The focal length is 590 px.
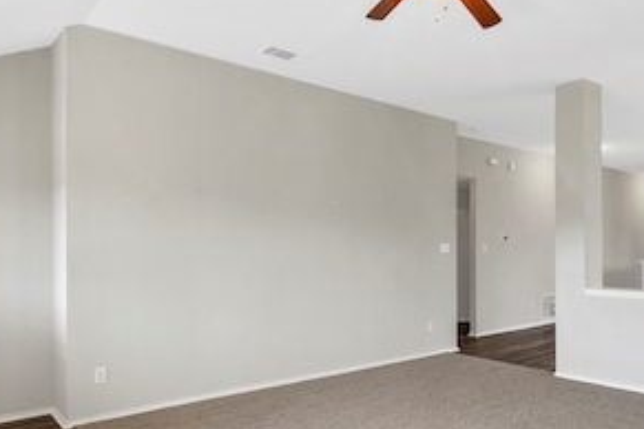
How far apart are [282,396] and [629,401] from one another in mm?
2675

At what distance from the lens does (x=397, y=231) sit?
19.7 feet

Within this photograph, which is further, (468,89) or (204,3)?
(468,89)

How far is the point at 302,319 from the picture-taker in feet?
17.4

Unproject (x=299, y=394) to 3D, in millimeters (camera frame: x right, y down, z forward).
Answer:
(-137, 1438, 4766)

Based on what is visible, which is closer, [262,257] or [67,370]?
[67,370]

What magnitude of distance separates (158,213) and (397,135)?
2543 mm

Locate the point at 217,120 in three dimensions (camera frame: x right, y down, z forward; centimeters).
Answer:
(-77, -74, 492)

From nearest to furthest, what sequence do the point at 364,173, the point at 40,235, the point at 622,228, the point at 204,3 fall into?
the point at 204,3 → the point at 40,235 → the point at 364,173 → the point at 622,228

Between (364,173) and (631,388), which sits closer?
(631,388)

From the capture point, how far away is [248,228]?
198 inches

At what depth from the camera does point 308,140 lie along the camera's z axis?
213 inches

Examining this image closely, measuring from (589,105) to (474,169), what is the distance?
2672 mm

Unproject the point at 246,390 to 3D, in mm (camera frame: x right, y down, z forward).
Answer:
(-559, 1423, 4916)

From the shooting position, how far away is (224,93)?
16.2 ft

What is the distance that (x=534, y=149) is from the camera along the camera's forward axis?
8.10 metres

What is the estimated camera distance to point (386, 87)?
5.39 m

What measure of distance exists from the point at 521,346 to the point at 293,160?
3.48 m

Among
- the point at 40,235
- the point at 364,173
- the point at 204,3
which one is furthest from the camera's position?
the point at 364,173

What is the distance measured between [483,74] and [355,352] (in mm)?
2810

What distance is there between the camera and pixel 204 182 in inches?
191

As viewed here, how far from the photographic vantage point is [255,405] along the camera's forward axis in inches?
178

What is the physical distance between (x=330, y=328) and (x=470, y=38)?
284 cm
